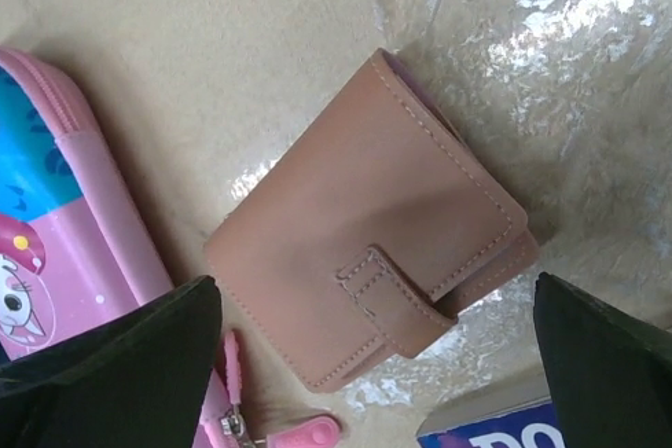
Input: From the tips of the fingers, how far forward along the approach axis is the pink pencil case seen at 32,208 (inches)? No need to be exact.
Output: approx. 2 in
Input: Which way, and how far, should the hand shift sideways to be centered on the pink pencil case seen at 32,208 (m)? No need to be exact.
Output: left 0.13 m
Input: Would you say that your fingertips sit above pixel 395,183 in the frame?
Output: no
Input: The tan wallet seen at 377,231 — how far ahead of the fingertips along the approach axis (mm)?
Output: approx. 20 mm
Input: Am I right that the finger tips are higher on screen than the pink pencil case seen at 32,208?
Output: no
